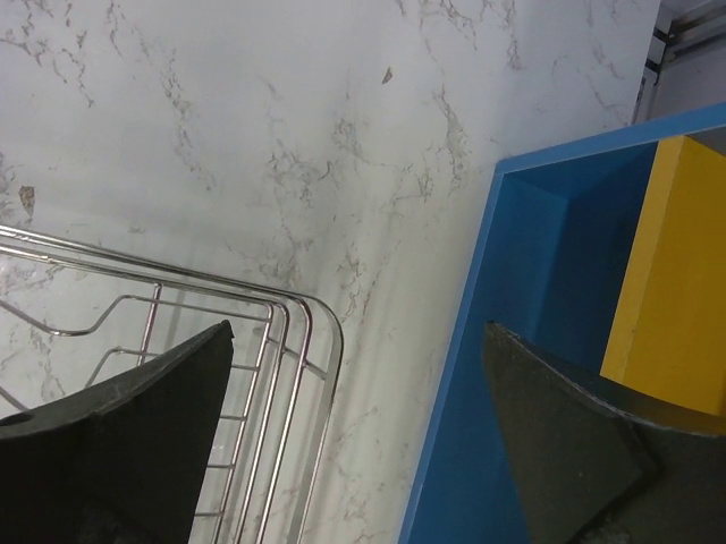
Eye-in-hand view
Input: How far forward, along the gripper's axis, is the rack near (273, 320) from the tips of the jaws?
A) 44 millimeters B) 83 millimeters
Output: B
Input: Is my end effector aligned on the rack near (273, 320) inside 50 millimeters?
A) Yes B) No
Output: B
